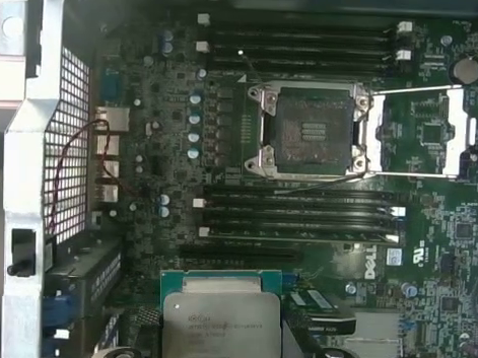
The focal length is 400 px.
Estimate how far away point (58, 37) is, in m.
0.18
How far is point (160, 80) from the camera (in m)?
0.31
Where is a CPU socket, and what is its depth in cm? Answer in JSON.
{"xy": [312, 123], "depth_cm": 30.9}
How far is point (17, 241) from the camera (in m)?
0.16
